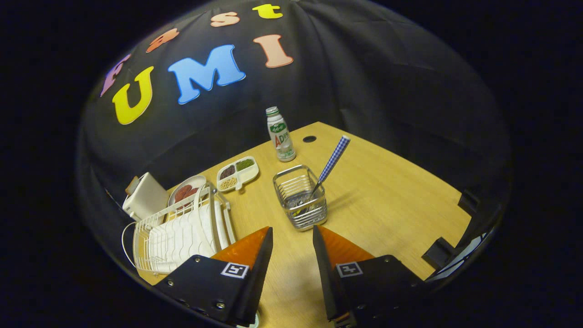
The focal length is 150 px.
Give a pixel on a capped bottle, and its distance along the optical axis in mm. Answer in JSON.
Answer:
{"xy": [280, 135], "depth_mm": 451}

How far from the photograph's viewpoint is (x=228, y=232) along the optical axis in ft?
0.947

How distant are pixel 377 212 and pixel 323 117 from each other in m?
0.854

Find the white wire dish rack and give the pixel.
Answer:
(175, 237)

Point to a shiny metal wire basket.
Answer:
(300, 196)

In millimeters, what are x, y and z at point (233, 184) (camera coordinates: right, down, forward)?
(-202, 53, 454)

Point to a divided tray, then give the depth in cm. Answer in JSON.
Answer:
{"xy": [237, 173], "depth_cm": 50.5}

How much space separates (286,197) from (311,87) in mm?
825

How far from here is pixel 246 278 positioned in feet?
0.182

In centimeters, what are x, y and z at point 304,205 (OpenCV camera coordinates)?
(1.3, 6.6, 23.6)

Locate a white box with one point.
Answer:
(145, 196)

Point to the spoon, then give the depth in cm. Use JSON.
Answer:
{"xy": [331, 163], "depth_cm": 22.2}

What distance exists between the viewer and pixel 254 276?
62mm

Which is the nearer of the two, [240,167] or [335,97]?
[240,167]

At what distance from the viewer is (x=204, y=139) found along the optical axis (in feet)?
2.150

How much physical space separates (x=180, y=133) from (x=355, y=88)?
3.322 feet

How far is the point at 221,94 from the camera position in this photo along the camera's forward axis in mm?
590

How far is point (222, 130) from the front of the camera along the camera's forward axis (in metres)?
0.690

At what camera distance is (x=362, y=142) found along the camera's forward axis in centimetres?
51.8

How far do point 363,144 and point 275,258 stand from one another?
1.638 feet

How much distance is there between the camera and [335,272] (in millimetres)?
62

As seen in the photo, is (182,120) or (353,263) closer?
(353,263)

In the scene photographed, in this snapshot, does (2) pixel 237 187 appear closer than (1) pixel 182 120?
Yes
